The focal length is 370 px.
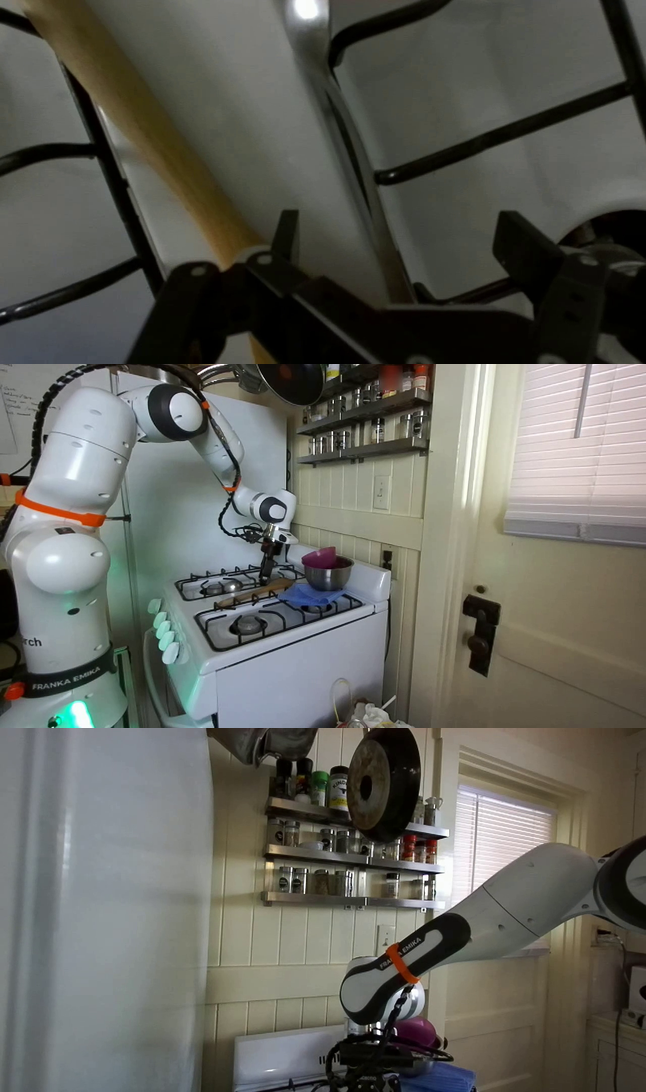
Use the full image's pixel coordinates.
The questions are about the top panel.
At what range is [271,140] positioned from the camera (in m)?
0.174

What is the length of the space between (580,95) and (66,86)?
10.70 inches

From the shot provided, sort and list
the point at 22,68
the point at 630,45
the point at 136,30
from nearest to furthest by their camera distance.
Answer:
the point at 630,45 → the point at 136,30 → the point at 22,68

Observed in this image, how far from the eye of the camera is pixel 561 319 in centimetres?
8.3

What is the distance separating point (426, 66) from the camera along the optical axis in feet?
0.645

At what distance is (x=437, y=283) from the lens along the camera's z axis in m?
0.204

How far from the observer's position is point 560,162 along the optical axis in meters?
0.201

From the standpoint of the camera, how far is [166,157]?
159 millimetres

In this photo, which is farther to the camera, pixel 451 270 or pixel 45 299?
pixel 451 270

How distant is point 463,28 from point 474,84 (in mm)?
30

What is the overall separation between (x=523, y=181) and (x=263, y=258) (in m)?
0.156

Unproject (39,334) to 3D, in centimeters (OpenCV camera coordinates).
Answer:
(-15.9, 8.4, 20.6)

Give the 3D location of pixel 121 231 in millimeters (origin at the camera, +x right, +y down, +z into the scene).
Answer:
(-111, 26, 201)

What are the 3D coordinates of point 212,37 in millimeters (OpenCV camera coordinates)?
(-52, -67, 170)

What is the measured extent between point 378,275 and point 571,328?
0.106 meters

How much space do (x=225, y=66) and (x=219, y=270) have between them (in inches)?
3.93

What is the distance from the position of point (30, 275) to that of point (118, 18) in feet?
0.485

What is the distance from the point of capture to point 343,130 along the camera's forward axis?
17.7cm

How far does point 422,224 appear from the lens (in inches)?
7.92

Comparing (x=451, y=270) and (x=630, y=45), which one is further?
(x=451, y=270)

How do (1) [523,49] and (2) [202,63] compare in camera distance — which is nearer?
(2) [202,63]

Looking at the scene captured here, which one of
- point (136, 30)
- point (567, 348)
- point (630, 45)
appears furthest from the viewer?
point (136, 30)

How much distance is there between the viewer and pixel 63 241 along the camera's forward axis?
0.667 ft
